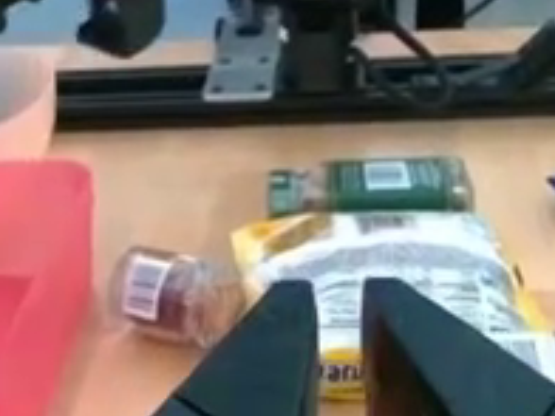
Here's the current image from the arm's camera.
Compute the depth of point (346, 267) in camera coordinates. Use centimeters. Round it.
42 centimeters from the camera.
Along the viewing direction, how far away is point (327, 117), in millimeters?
Close to 649 millimeters.
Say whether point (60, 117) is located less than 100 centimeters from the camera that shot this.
Yes.
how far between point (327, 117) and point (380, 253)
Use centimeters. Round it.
I get 24 centimeters.
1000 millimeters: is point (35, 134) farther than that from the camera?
No.
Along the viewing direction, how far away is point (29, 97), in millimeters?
The depth is 606 millimeters.
